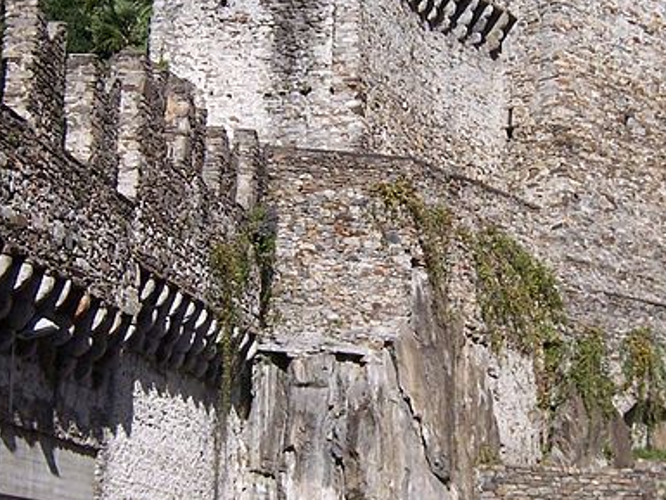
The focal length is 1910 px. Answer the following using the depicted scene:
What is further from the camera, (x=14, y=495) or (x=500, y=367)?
(x=500, y=367)

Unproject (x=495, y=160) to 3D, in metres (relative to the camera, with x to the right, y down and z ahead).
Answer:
(3.13, -1.74, 36.80)

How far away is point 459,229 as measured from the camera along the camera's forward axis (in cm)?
3110

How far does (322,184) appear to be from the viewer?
29.1m

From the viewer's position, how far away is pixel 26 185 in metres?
19.4

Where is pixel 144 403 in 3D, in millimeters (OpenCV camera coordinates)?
(-2347, 1915, 23751)

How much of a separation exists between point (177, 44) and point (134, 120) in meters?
10.2

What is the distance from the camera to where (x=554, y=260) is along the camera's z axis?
34859 millimetres

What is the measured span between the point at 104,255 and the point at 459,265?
10.1m

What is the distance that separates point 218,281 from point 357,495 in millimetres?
3859

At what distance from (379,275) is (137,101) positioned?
658 cm

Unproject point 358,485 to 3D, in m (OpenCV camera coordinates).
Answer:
(0.37, 3.38, 27.58)

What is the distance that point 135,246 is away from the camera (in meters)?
22.9

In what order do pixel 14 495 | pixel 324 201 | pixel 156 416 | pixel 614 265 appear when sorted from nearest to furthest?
pixel 14 495 → pixel 156 416 → pixel 324 201 → pixel 614 265

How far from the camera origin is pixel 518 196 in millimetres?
36054

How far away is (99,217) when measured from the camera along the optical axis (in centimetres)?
2164

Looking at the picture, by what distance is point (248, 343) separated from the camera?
1081 inches

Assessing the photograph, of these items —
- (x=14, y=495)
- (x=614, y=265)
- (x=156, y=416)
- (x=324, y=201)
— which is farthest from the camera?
(x=614, y=265)

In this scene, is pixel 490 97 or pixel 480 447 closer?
pixel 480 447

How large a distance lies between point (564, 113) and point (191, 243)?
1342cm

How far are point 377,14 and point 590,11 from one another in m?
6.17

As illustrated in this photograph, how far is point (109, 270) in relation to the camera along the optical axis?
71.9 feet

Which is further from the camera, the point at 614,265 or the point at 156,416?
the point at 614,265
